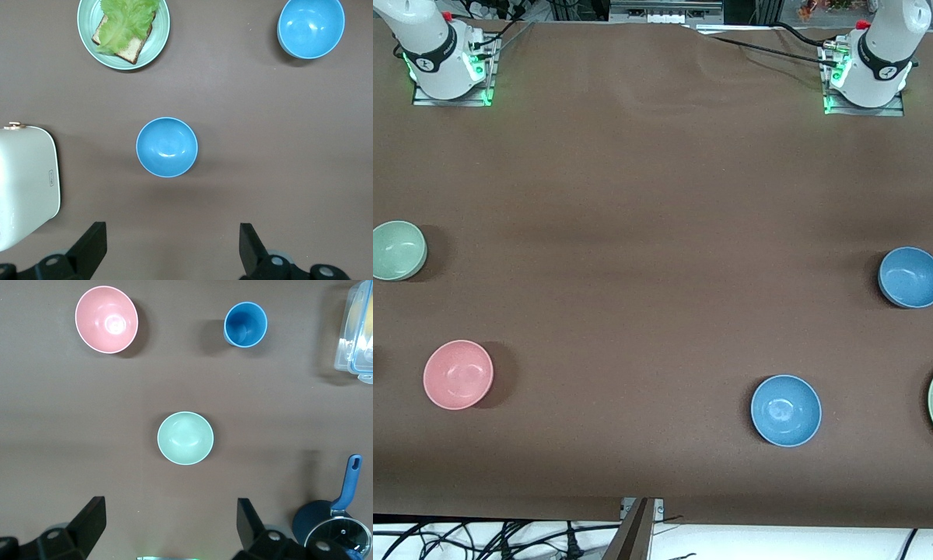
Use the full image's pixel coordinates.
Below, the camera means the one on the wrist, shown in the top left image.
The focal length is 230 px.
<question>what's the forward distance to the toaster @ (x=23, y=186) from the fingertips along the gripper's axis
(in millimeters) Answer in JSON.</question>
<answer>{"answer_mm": 257}</answer>
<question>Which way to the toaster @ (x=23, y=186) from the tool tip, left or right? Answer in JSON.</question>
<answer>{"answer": "left"}</answer>
